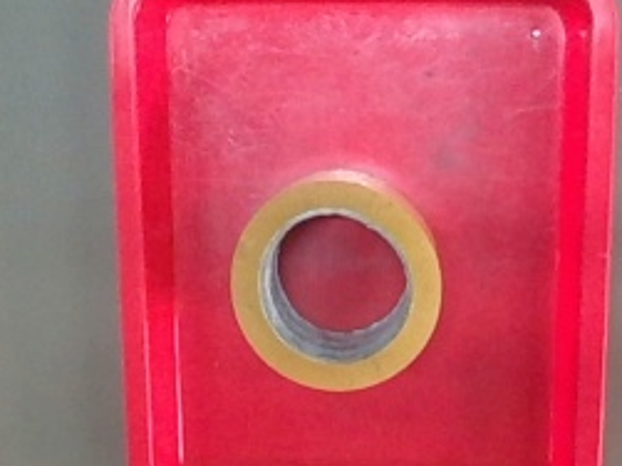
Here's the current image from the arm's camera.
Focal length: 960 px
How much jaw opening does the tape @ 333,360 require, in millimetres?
109 mm
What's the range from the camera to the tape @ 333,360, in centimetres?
51.3 cm
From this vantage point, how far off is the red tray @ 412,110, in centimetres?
53.4 cm
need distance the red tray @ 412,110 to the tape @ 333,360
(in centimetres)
14.4 cm
